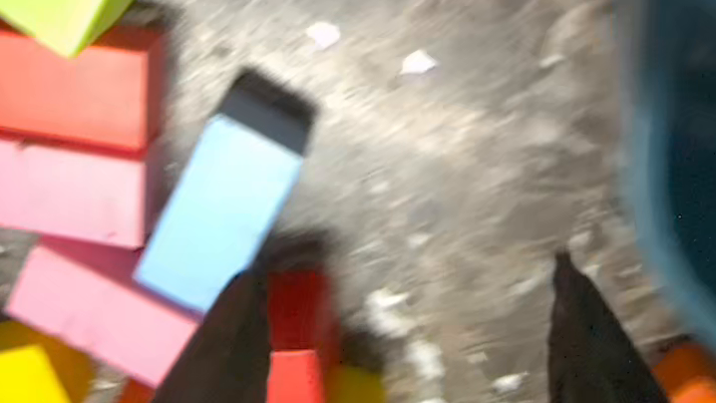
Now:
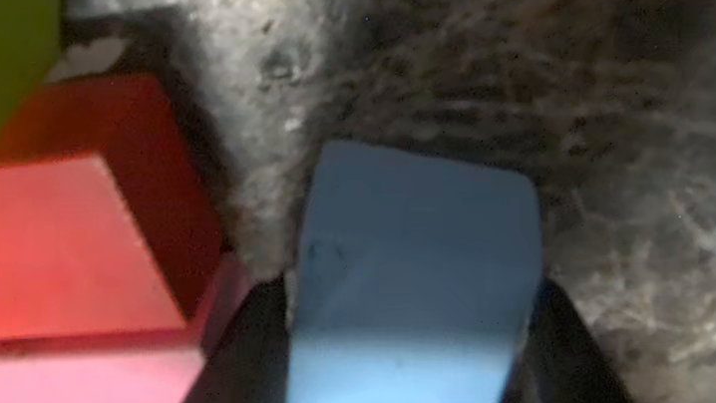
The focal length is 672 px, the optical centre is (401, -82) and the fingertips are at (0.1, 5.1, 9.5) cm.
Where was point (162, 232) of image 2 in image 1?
[147, 102]
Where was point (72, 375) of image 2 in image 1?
[71, 164]
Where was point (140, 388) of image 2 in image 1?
[103, 180]
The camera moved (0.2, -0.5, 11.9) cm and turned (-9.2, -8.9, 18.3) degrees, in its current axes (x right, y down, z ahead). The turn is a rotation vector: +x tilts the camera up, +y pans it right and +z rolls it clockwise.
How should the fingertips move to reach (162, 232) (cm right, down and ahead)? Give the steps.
In image 1: (147, 102)
Lens distortion: small
Without the rotation = (147, 102) rotated by (9.2, 8.9, -18.3) degrees = (314, 35)
Disparity in y = 35 - 232 = -197 px
Pixels from centre = 35 - (-82) = 117 px
Depth = (focal length · move down - pixels from centre · move ahead) / disparity = (672 · (-0.5) - 117 · 11.9) / (-197) = (-336 - 1392.3) / (-197) = -1728.3 / (-197) = 8.8 cm
Right of the camera ≈ -3.1 cm
Down from the camera ≈ 3.8 cm
Offset = (right, down, depth) - fingertips = (-3.1, 3.8, 8.8) - (0.1, 5.1, 9.5) = (-3.2, -1.3, -0.7) cm
If I closed now, would that point be between the fingertips? maybe
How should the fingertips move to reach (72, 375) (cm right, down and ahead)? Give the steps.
In image 1: (71, 164)
Lens distortion: small
Without the rotation = (71, 164) rotated by (9.2, 8.9, -18.3) degrees = (270, 105)
Disparity in y = 105 - 375 = -270 px
Pixels from centre = 105 - (-82) = 187 px
Depth = (focal length · move down - pixels from centre · move ahead) / disparity = (672 · (-0.5) - 187 · 11.9) / (-270) = (-336 - 2225.3) / (-270) = -2561.3 / (-270) = 9.5 cm
Right of the camera ≈ -4.7 cm
Down from the camera ≈ 6.0 cm
Offset = (right, down, depth) - fingertips = (-4.7, 6.0, 9.5) - (0.1, 5.1, 9.5) = (-4.8, 0.9, 0.0) cm
If I closed now, would that point be between the fingertips? maybe
